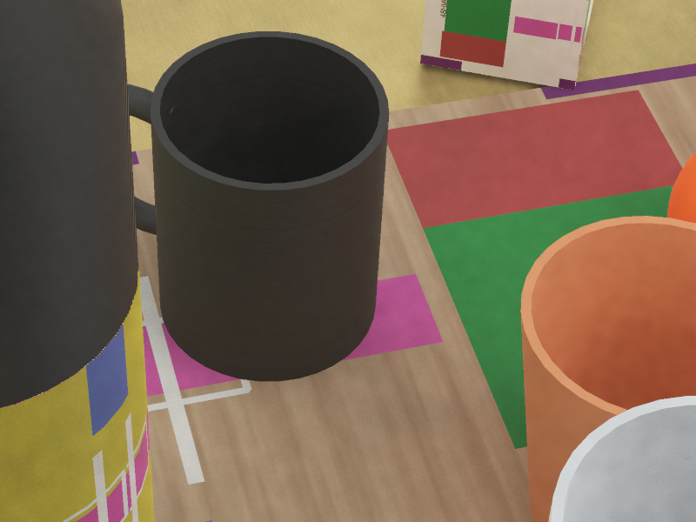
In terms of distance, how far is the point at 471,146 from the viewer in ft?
2.384

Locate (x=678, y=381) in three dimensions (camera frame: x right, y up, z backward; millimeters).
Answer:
(104, -38, -605)

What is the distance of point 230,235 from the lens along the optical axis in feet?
1.951

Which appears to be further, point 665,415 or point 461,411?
point 461,411

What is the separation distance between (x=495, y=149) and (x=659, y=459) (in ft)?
0.782

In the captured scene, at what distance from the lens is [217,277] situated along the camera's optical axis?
611mm

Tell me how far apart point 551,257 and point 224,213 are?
0.102 meters

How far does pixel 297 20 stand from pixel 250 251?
0.202 meters

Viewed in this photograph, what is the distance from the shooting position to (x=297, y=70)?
2.090ft

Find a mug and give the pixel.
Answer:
(258, 243)

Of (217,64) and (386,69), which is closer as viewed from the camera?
(217,64)

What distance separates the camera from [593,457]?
48.9 cm

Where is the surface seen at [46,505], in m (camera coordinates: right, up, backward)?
(-0.073, -0.059, -0.465)

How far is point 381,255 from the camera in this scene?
2.249 ft

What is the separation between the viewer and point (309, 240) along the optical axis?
597 mm

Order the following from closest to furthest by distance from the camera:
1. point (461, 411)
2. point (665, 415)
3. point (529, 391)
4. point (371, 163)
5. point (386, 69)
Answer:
point (665, 415), point (529, 391), point (371, 163), point (461, 411), point (386, 69)

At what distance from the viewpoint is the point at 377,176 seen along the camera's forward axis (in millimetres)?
605

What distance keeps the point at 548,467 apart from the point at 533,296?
5.3 centimetres
